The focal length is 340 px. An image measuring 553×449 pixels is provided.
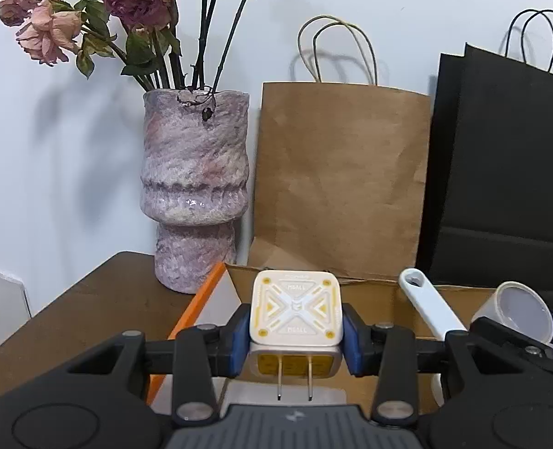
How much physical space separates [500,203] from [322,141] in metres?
0.217

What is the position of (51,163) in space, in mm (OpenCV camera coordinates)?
(-421, -112, 531)

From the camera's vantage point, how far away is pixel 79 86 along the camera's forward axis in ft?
1.568

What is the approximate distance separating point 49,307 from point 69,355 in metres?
0.103

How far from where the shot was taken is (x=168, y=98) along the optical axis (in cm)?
32.7

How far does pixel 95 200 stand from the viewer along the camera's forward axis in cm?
53.3

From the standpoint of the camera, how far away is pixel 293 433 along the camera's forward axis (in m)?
0.053

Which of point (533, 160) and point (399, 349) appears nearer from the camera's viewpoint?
point (399, 349)

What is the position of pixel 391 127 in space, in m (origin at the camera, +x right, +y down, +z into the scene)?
(0.129, -0.111, 0.362)

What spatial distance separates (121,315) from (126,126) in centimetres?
29.2

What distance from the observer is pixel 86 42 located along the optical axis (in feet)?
0.963

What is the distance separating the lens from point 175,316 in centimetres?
36.4

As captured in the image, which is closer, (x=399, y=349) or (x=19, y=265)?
(x=399, y=349)

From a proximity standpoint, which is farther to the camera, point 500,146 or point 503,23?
point 503,23

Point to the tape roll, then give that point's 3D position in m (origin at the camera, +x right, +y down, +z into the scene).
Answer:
(516, 311), at (0.138, 0.050, 0.157)

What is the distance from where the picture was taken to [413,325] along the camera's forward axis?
0.342 m

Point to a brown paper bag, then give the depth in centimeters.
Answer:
(340, 178), 38.5 centimeters

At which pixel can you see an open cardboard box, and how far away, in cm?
(372,295), 33.8 cm

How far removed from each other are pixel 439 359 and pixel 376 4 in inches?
17.43

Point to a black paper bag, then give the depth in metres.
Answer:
(523, 169), 0.302 metres

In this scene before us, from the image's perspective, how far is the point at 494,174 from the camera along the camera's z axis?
0.311 m

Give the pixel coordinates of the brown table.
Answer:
(69, 316)
